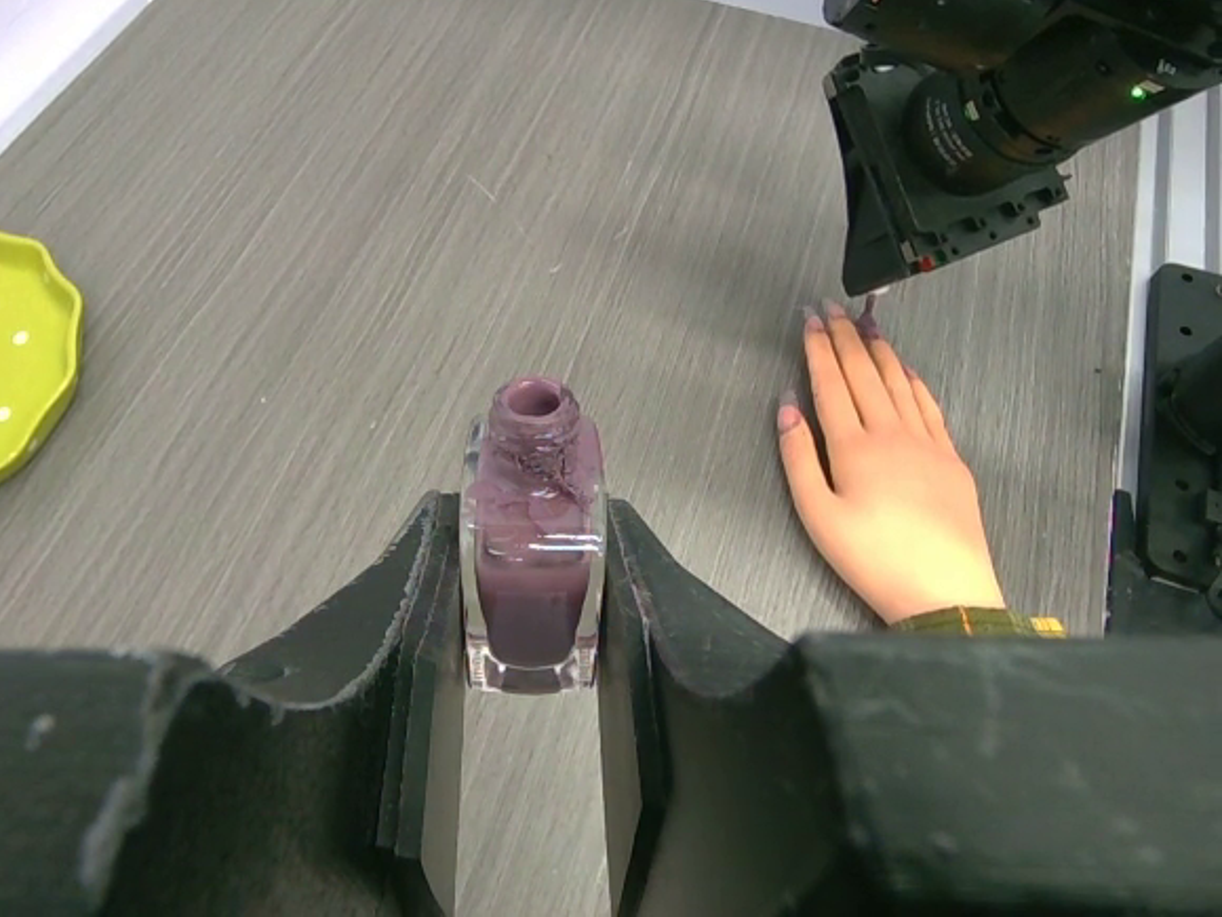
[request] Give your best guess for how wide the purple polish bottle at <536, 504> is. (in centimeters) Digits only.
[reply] 1.9
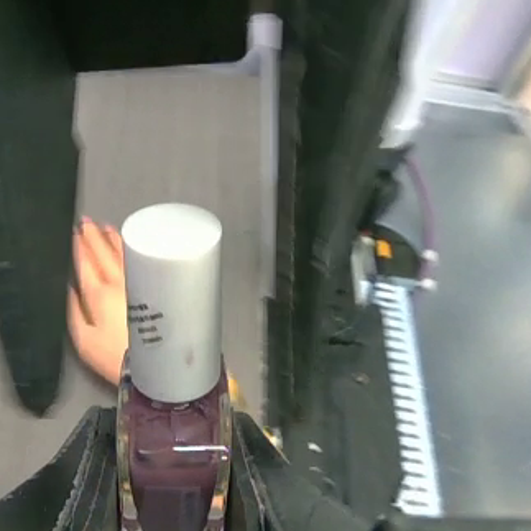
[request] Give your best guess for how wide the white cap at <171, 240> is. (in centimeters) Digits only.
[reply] 1.4
